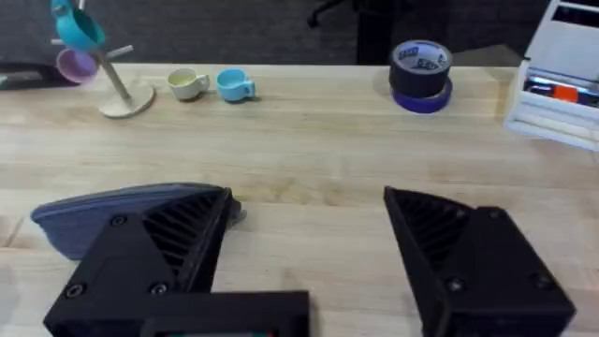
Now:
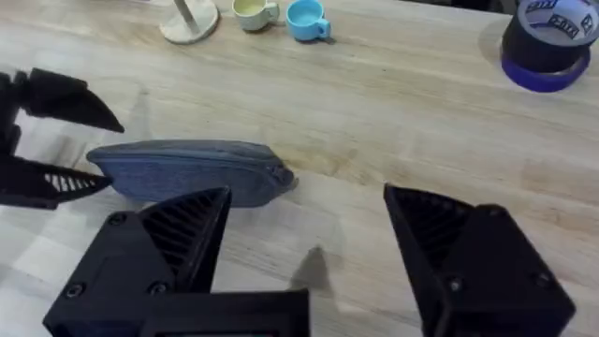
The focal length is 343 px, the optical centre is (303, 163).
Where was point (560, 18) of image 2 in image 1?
[424, 61]
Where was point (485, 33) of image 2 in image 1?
[375, 79]
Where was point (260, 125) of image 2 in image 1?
[204, 173]
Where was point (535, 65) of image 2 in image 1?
[416, 93]
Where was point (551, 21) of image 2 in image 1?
[419, 64]
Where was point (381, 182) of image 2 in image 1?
[319, 198]
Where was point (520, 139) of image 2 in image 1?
[421, 148]
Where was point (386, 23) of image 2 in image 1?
[300, 82]
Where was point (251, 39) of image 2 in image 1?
[186, 106]
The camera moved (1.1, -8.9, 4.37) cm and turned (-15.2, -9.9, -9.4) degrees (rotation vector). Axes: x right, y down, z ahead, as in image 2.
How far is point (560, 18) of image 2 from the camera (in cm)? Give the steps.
Same point in image 1: (424, 61)
Lens distortion: small
Without the rotation = (424, 61) rotated by (15.2, 9.9, 9.4) degrees = (544, -32)
Parallax in y = -32 - 18 = -50 px
Pixels from centre = -32 - 163 = -195 px
Depth = (focal length × move down - pixels from centre × move ahead) / parallax = (343 × (-8.9) - (-195) × 4.37) / (-50) = (-3052.7 - (-852.15)) / (-50) = -2200.55 / (-50) = 44.0 cm
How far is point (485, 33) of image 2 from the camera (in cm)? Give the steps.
Same point in image 1: (375, 79)
Lens distortion: small
Without the rotation = (375, 79) rotated by (15.2, 9.9, 9.4) degrees = (475, -14)
Parallax in y = -14 - 33 = -47 px
Pixels from centre = -14 - 163 = -177 px
Depth = (focal length × move down - pixels from centre × move ahead) / parallax = (343 × (-8.9) - (-177) × 4.37) / (-47) = (-3052.7 - (-773.49)) / (-47) = -2279.21 / (-47) = 48.5 cm
